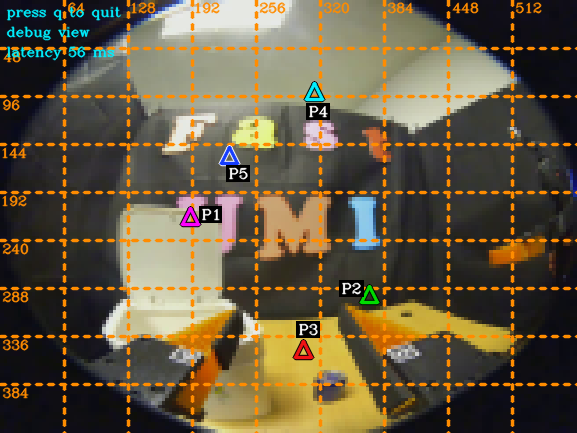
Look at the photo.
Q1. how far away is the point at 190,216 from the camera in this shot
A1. 30.1 cm

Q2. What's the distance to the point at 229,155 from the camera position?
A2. 84.8 cm

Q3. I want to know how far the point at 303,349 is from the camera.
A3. 45.9 cm

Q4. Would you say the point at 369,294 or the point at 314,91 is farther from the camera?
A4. The point at 314,91

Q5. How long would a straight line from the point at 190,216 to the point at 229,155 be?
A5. 65.1 cm

